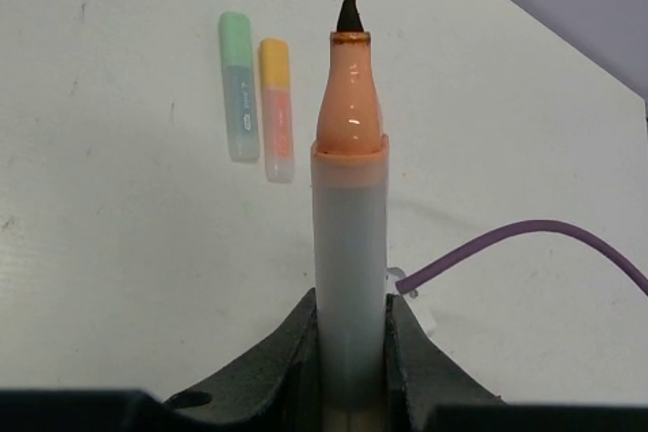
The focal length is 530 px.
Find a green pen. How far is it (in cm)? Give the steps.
Position in the image: (237, 49)
Edges: (233, 13), (245, 161)
Size in pixels = √((245 - 233)² + (161 - 13)²) = 148 px
Real size ≈ 11.9 cm
Distance = focal length × real size / size in pixels = 530 × 11.9 / 148 = 42.6 cm
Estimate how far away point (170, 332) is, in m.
0.368
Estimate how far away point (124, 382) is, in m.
0.345
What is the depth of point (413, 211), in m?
0.525
